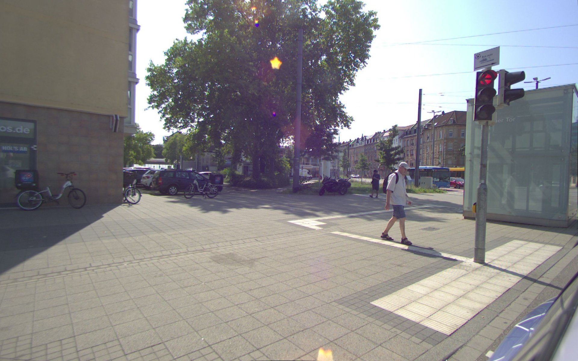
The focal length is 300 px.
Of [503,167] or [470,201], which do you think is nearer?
[503,167]

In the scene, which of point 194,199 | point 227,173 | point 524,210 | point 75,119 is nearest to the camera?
point 524,210

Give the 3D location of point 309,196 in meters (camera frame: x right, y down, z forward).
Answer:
(1.33, 1.04, 16.30)

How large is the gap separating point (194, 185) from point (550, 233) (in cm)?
1336

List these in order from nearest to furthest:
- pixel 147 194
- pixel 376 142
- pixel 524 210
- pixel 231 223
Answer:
pixel 231 223
pixel 524 210
pixel 147 194
pixel 376 142

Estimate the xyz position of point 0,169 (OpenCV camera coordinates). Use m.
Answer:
(-8.97, -0.23, 9.41)

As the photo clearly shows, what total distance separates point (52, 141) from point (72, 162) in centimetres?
88

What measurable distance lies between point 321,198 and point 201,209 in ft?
22.4

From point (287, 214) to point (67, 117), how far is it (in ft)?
27.3

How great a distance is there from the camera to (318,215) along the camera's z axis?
10.2 meters

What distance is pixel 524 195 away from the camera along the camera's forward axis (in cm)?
965

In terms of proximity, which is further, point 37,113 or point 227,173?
point 227,173

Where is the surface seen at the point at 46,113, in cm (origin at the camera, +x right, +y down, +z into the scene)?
(-800, -205, 1003)

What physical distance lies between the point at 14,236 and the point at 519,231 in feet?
39.8

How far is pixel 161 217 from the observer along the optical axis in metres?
8.91

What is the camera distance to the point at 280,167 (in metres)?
46.4

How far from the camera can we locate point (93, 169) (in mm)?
10947

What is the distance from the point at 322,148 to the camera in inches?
833

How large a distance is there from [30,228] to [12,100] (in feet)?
16.5

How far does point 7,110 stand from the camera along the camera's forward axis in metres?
9.42

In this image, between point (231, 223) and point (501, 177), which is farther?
point (501, 177)

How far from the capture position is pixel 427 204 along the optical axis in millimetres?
15067

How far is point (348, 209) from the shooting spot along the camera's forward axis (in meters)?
12.0
